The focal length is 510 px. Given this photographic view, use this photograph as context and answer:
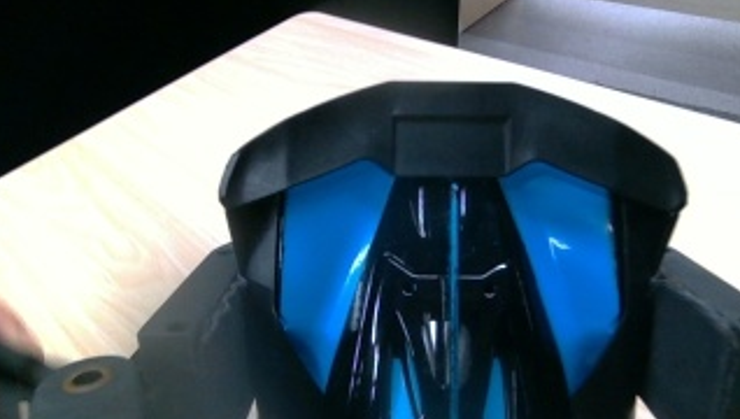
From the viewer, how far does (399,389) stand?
7.8cm

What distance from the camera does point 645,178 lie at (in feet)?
0.227

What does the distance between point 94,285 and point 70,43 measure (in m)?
0.619

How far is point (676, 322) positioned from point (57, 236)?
1.411 ft

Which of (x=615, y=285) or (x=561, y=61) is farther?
(x=561, y=61)

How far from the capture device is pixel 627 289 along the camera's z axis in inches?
2.93

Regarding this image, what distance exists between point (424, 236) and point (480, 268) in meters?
0.010

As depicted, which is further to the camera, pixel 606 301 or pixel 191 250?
pixel 191 250

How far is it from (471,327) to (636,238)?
2.8 cm

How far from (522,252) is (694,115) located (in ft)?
1.244

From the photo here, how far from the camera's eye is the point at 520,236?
2.87 inches

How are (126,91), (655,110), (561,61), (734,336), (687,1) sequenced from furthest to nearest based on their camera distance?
(561,61) > (687,1) > (126,91) > (655,110) > (734,336)

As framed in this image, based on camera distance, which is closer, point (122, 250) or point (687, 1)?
point (122, 250)

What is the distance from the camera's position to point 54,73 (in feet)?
2.656

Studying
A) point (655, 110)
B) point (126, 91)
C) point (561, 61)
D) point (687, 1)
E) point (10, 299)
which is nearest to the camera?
point (10, 299)

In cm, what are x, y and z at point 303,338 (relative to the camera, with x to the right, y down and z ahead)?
(-1.0, 2.0, 7.7)

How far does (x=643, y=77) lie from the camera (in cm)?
149.8

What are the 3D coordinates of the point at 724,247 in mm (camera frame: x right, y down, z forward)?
(205, 22, 282)

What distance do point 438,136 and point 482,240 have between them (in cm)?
1.8

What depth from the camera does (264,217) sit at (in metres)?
0.077

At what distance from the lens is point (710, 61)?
149.3 cm

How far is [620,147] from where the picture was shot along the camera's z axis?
6.9 centimetres

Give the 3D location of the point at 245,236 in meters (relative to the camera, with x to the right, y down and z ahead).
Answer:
(-0.019, 0.004, 0.078)
